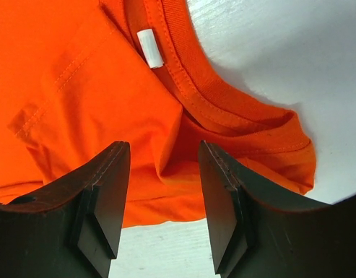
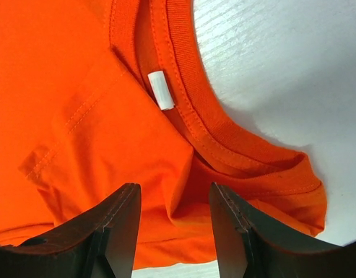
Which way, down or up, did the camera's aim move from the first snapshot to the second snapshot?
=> Up.
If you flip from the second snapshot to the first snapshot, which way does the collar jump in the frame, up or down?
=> Up.
